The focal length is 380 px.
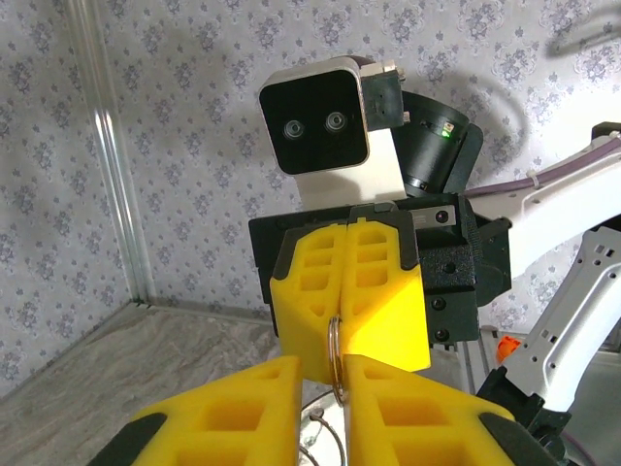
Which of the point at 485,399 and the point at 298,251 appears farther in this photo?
the point at 485,399

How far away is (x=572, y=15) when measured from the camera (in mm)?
545

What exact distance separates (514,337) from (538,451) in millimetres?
780

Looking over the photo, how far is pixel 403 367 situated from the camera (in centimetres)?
11.5

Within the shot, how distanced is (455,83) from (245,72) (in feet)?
1.210

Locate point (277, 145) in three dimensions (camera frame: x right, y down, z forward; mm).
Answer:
(-17, -38, 165)

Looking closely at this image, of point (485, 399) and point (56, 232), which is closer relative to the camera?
point (485, 399)

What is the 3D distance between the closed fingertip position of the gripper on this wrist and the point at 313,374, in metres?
0.019

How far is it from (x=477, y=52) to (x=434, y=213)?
536mm

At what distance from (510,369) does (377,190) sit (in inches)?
13.78

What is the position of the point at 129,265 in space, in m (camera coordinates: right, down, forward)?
(-0.438, 0.075, 0.894)

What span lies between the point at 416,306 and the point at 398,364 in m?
0.018

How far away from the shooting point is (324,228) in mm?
153

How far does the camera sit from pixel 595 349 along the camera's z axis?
15.54 inches

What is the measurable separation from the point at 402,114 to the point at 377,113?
0.011 metres

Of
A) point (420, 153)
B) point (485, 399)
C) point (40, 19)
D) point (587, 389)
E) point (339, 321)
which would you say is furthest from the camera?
point (40, 19)

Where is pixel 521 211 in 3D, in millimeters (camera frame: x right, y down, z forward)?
(159, -17, 292)

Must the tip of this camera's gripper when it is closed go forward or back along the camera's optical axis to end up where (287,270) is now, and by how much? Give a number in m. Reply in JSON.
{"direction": "forward", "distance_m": 0.040}

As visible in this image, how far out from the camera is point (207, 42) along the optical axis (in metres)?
0.691

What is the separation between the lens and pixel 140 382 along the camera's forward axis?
2.103ft

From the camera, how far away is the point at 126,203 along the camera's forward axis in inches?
33.31

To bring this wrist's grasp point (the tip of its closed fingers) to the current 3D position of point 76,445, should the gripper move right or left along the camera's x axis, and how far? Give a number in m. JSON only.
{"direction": "left", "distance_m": 0.340}

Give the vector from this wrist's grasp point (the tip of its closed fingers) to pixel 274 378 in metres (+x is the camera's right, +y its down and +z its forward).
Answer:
(-0.010, -0.005, -0.015)

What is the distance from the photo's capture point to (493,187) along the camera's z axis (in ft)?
1.076

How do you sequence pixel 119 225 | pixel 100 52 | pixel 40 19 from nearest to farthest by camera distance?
pixel 40 19 → pixel 100 52 → pixel 119 225

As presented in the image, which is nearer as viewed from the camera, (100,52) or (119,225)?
(100,52)

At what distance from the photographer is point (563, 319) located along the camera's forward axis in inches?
15.53
